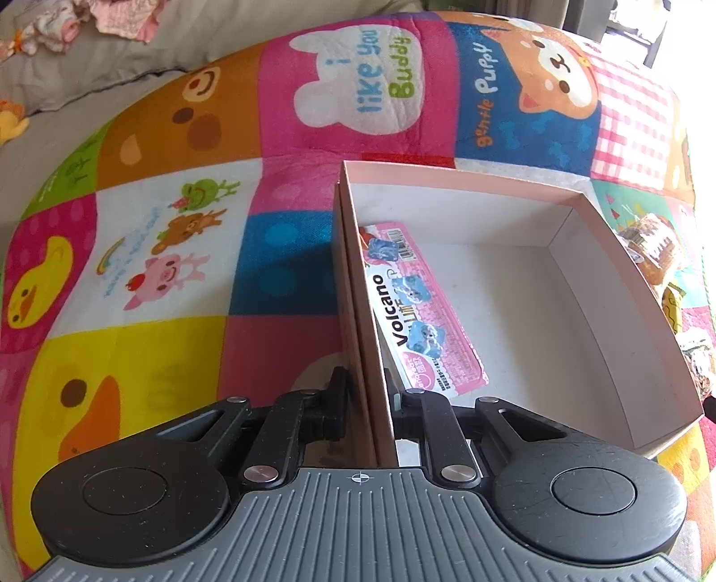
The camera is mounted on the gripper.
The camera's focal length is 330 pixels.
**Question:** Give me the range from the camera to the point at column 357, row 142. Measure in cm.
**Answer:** Roughly 30.6 cm.

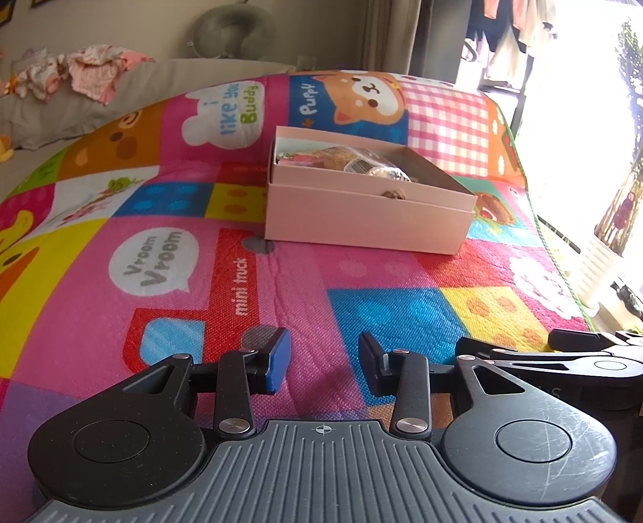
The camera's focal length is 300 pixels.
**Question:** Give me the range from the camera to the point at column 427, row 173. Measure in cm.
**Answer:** Roughly 34.9 cm.

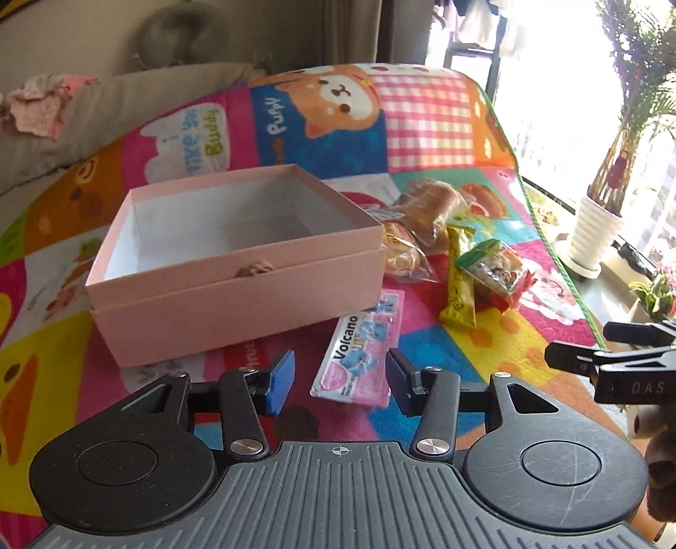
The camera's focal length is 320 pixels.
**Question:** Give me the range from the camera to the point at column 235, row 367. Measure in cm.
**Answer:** Roughly 20.4 cm.

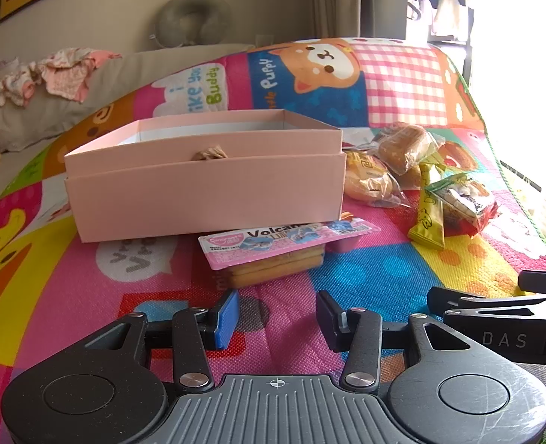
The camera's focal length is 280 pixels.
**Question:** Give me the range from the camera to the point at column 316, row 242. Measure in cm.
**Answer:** Roughly 17.4 cm.

